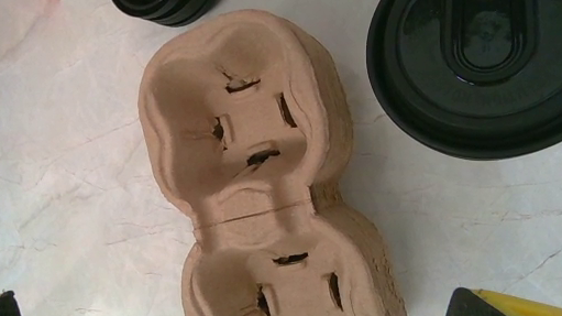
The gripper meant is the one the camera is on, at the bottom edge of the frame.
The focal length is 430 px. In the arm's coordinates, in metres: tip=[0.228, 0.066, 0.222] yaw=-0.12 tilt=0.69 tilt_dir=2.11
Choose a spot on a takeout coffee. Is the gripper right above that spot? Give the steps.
Takeout coffee: at (478, 40)
Spot straight below the gripper: (350, 241)
Gap right in the image: about 0.055 m
Gap up in the image: about 0.079 m
Image right, in the arm's axes = (cos(yaw), sin(yaw)) = (cos(-0.12), sin(-0.12)) = (0.993, -0.120)
Image up, in the arm's axes = (-sin(yaw), cos(yaw)) = (0.120, 0.993)
Move = gap right * image right + gap up * image up = 0.055 * (0.993, -0.120) + 0.079 * (0.120, 0.993) = (0.064, 0.072) m
New position = tip + move = (0.228, 0.066) + (0.064, 0.072) = (0.292, 0.138) m
Distance to move = sqrt(0.064^2 + 0.072^2) = 0.096 m
Lined up (within 0.02 m)? 0.096 >= 0.02, so no
